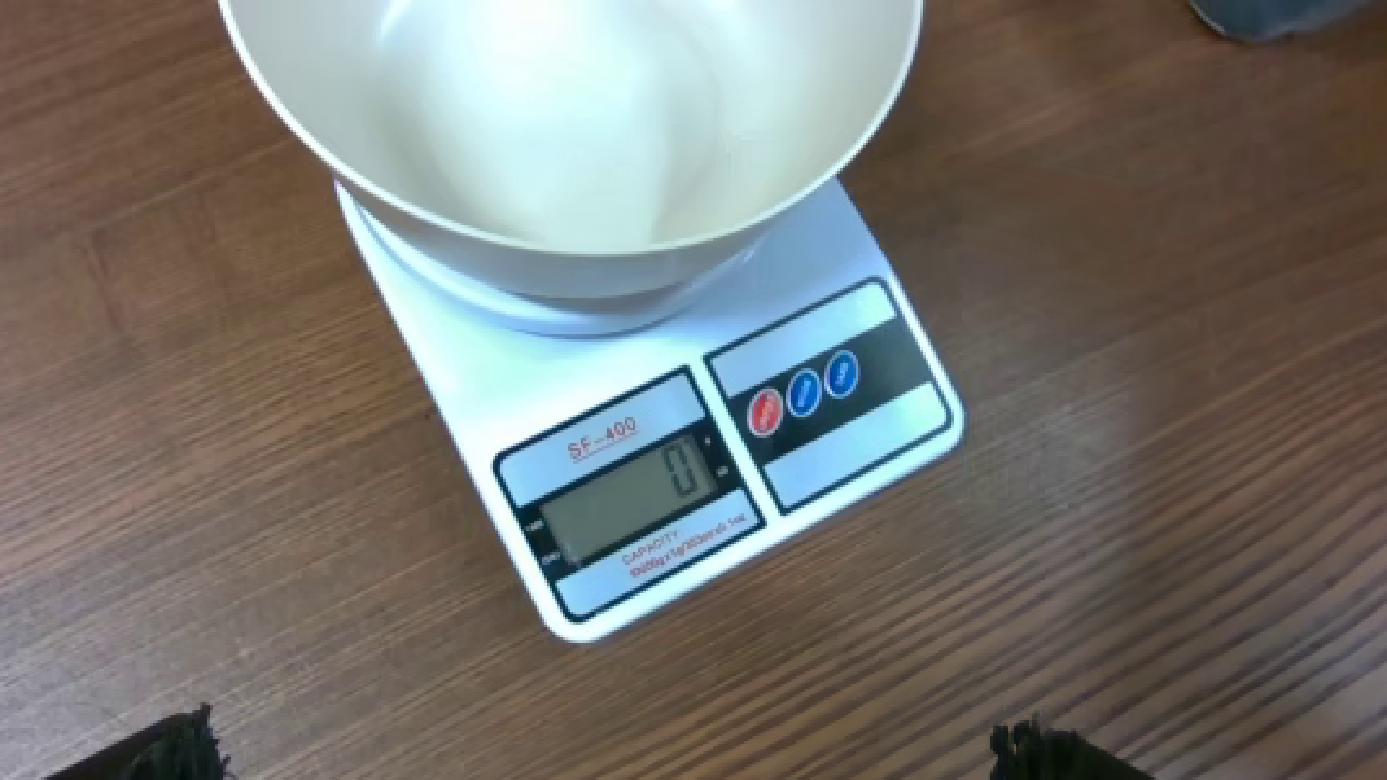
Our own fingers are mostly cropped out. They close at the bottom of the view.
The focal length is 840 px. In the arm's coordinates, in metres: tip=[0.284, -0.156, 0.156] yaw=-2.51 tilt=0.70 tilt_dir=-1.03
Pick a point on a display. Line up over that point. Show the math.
Display: pixel (657, 483)
Where the gripper would land: (583, 705)
Gap right in the picture ≈ 0.020 m
Gap up in the picture ≈ 0.066 m
Picture right, in the arm's axes = (cos(yaw), sin(yaw)) = (cos(-2.51), sin(-2.51)) = (-0.807, -0.590)
Picture up, in the arm's axes = (-sin(yaw), cos(yaw)) = (0.590, -0.807)
Move = gap right * picture right + gap up * picture up = 0.020 * (-0.807, -0.590) + 0.066 * (0.590, -0.807) = (0.023, -0.065) m
New position = tip + move = (0.284, -0.156) + (0.023, -0.065) = (0.307, -0.221) m
Distance to move = sqrt(0.023^2 + (-0.065)^2) = 0.069 m
Lined up to begin with (within 0.02 m)? 0.069 >= 0.02, so no
